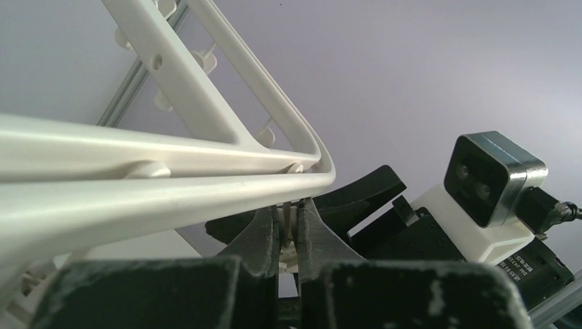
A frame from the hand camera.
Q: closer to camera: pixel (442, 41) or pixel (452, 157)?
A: Pixel (452, 157).
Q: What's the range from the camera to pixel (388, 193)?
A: Approximately 0.197 meters.
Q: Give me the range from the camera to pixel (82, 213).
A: Approximately 0.061 meters.
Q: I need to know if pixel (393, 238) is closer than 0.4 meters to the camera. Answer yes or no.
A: Yes.
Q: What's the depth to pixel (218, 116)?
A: Approximately 0.128 meters.
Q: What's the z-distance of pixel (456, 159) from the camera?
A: Approximately 0.184 meters.
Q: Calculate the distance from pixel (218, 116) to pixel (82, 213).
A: Approximately 0.074 meters.
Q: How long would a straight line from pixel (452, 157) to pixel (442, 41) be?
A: Approximately 0.532 meters.
